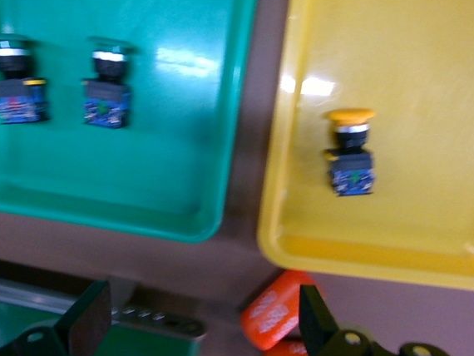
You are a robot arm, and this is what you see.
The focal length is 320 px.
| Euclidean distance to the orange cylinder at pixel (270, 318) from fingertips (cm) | 19 |
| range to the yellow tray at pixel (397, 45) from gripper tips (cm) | 28 |
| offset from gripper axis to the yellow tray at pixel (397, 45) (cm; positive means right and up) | [17, 16] |
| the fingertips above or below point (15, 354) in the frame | above |
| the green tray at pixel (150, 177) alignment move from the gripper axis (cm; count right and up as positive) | [-7, 4] |
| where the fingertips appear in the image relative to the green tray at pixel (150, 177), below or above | below |
